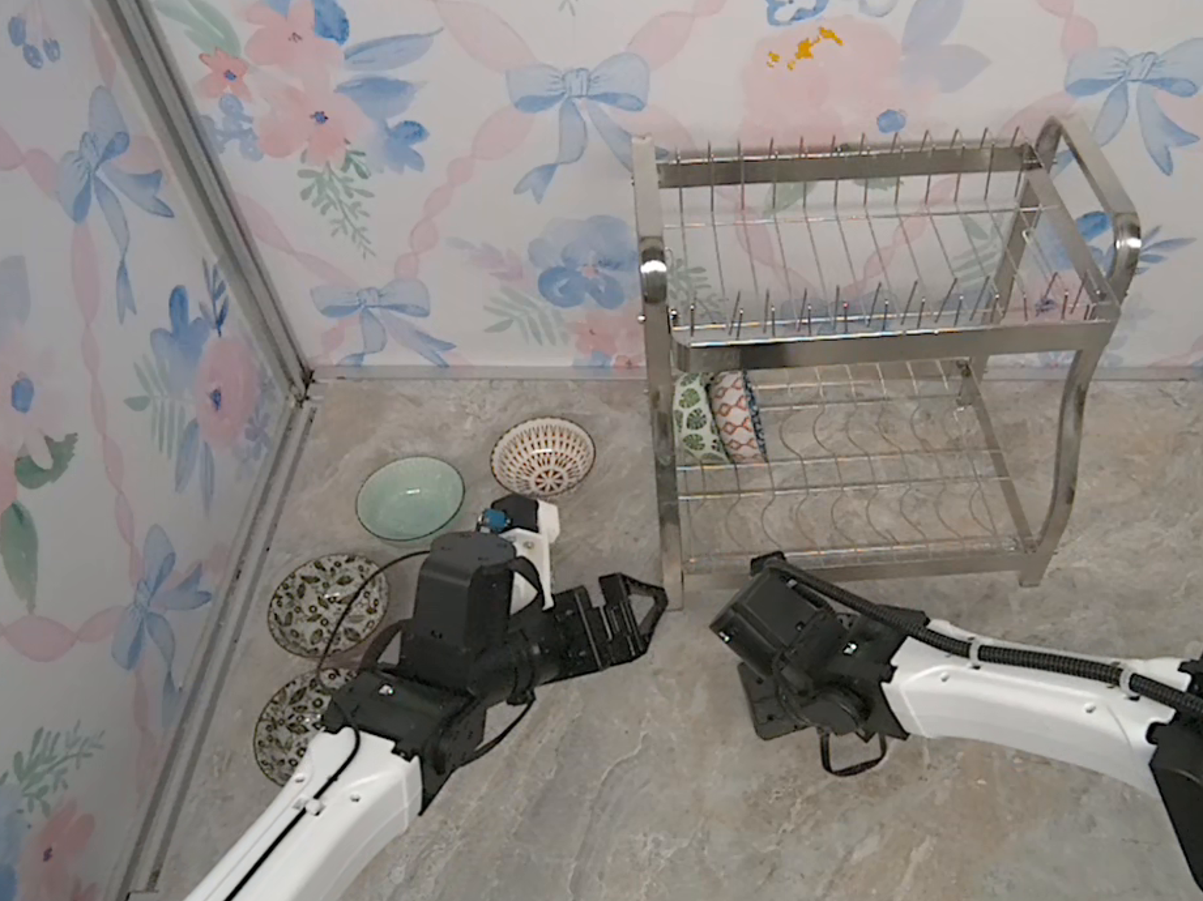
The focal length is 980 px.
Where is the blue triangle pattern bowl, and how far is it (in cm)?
(729, 393), 103.7 cm
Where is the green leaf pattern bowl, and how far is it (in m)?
(696, 438), 1.034 m
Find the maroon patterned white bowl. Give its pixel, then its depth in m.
(545, 455), 1.128 m
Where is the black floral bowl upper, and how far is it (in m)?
(324, 605), 1.002 m
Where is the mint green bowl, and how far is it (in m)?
(410, 499), 1.074 m
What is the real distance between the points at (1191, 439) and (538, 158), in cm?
83.0
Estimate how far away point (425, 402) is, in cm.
120.7
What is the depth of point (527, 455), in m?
1.118
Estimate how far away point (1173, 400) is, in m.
1.207
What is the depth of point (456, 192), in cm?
107.3
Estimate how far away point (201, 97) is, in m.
0.974
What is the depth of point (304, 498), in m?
1.112
